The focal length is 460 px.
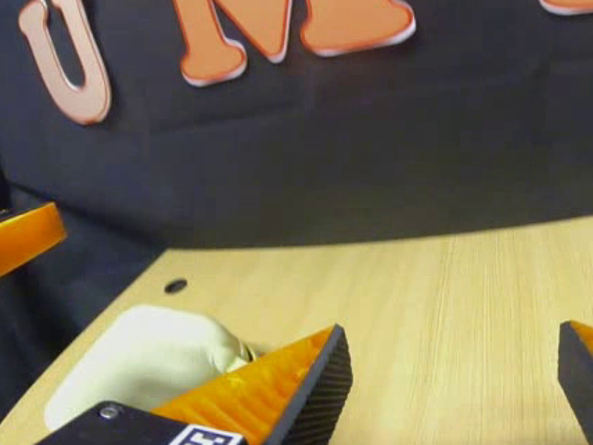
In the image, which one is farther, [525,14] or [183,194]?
[183,194]

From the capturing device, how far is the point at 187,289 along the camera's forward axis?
88.4 centimetres

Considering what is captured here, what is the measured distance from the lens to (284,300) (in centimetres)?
74.0

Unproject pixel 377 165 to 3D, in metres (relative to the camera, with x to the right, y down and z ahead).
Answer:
(0.121, -0.096, 0.657)

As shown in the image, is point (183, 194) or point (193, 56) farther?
point (183, 194)

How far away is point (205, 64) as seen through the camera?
62.7cm

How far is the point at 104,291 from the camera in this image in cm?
103.7

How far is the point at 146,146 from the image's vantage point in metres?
0.791

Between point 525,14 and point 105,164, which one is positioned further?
point 105,164

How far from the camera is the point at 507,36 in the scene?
45.4 cm

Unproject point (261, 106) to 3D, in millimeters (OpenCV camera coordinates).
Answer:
(-58, -192, 650)

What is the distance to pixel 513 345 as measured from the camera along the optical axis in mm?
471

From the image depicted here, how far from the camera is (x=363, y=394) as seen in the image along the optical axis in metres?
0.508

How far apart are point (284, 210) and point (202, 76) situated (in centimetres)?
29.1

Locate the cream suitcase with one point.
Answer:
(142, 359)

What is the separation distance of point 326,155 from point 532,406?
0.485m

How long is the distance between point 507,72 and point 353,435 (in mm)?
539

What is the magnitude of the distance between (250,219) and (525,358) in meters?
0.547
